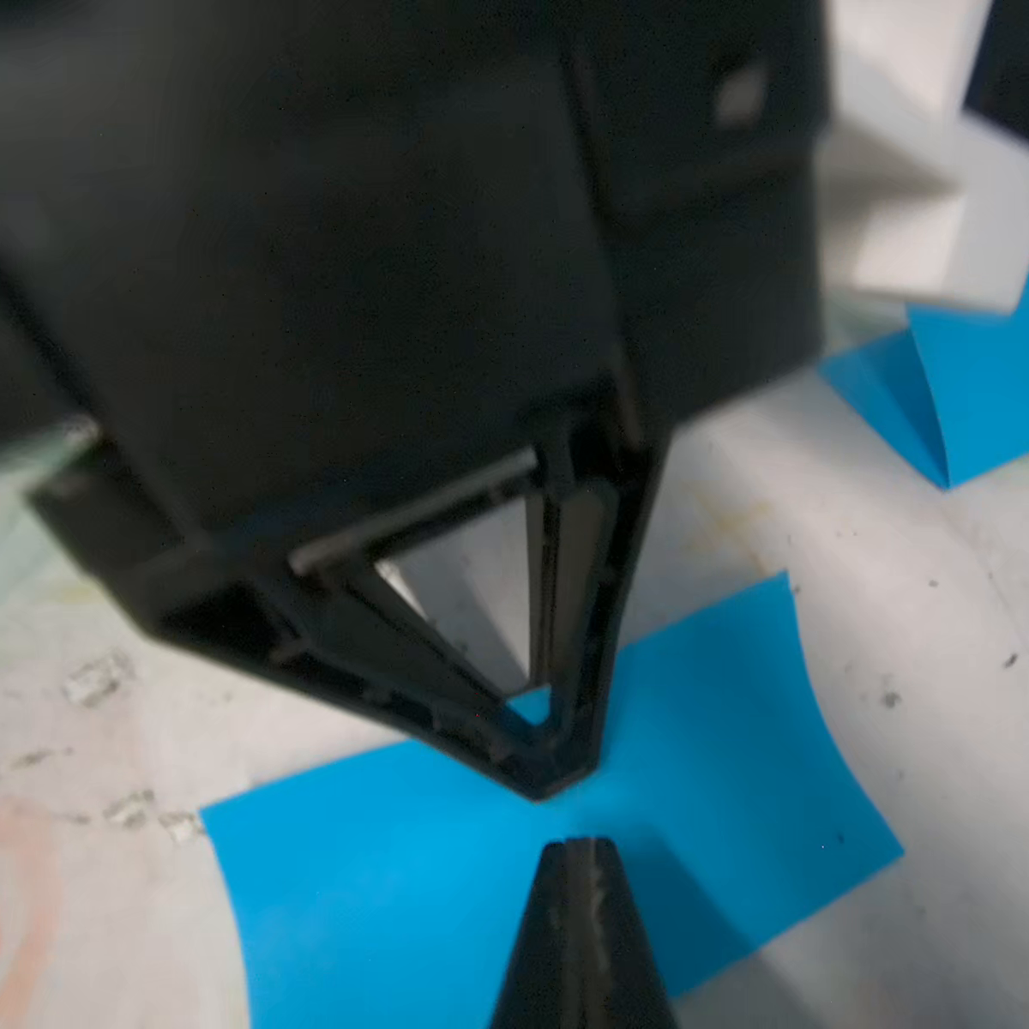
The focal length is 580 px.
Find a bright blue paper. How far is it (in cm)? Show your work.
Pixel: (376, 855)
Edge pixels: (248, 980), (832, 742)
Size in the image = √((832 − 248)² + (980 − 742)²) = 631 px
Physical size ≈ 12.0 cm
Depth = focal length × physical size ÷ size in the image = 580 × 12.0 ÷ 631 = 11.0 cm
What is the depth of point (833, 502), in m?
0.167
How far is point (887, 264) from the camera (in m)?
0.089
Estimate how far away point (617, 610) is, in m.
0.089
